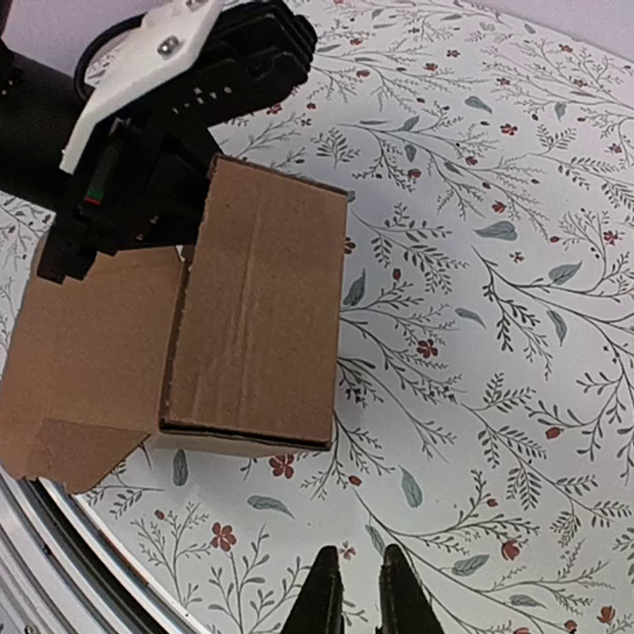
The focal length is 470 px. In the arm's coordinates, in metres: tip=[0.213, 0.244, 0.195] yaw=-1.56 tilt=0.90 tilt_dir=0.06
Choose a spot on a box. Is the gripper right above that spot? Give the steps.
Box: at (209, 351)
Spot straight below the gripper: (377, 550)
Error right in the picture ≈ -0.050 m
Error up in the picture ≈ 0.066 m
Picture right, in the arm's axes = (cos(yaw), sin(yaw)) = (cos(-1.56), sin(-1.56)) = (0.011, -1.000)
Picture up, in the arm's axes = (-sin(yaw), cos(yaw)) = (1.000, 0.011)
Move = error right · picture right + error up · picture up = -0.050 · (0.011, -1.000) + 0.066 · (1.000, 0.011) = (0.065, 0.051) m
Target = tip + move = (0.213, 0.244) + (0.065, 0.051) = (0.278, 0.295) m
Distance to move = √(0.065² + 0.051²) = 0.083 m
Lined up (within 0.02 m)? 0.083 ≥ 0.02, so no
